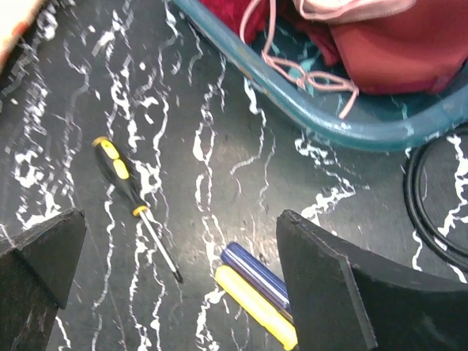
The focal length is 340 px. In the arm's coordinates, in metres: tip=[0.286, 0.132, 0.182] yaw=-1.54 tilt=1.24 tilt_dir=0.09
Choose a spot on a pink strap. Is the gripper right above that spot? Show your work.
Pink strap: at (342, 85)
Where the gripper would land: (219, 261)
Error right in the image ≈ 0.127 m
Error up in the image ≈ 0.162 m
Image right, in the arm's axes = (cos(yaw), sin(yaw)) = (cos(-1.54), sin(-1.54)) = (0.031, -1.000)
Image up, in the arm's axes = (-sin(yaw), cos(yaw)) = (1.000, 0.031)
Move = error right × image right + error up × image up = 0.127 × (0.031, -1.000) + 0.162 × (1.000, 0.031) = (0.166, -0.122) m
New position = tip + move = (0.286, 0.132) + (0.166, -0.122) = (0.452, 0.010) m
Length of the move = √(0.166² + (-0.122)²) = 0.206 m
Lined up (within 0.02 m)? 0.206 ≥ 0.02, so no
